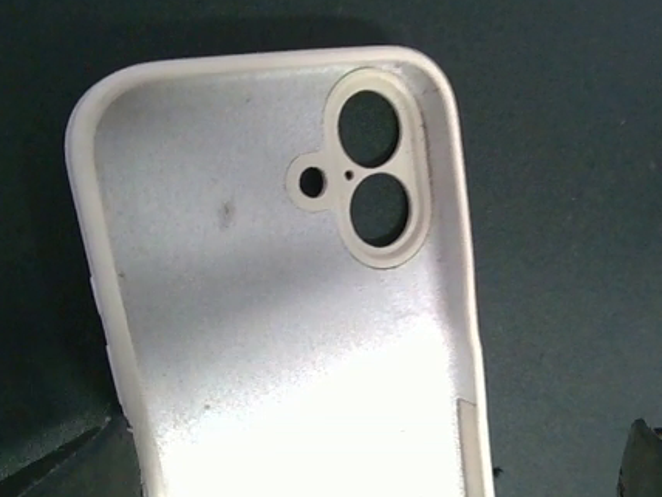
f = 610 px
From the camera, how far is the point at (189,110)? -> roughly 11.2 centimetres
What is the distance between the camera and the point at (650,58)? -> roughly 17.2 centimetres
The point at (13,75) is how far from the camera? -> roughly 10.0 centimetres
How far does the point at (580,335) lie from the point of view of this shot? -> roughly 17.2 centimetres
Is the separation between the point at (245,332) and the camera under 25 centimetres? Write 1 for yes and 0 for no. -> 1
